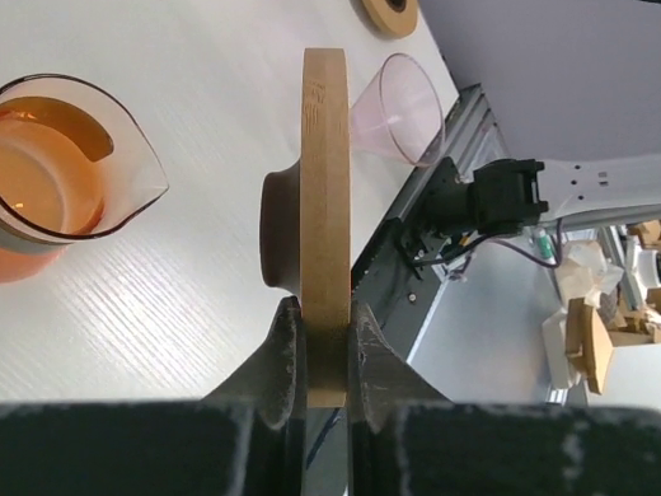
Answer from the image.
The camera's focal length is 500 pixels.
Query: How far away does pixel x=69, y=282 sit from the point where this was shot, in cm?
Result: 32.5 cm
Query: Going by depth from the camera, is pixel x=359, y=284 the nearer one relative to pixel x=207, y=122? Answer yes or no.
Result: no
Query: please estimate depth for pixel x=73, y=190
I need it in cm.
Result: 29.8 cm
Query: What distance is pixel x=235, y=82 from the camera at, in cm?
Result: 45.2 cm
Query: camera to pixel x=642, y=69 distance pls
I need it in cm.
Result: 70.8 cm
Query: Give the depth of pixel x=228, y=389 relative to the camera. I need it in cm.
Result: 8.0 cm
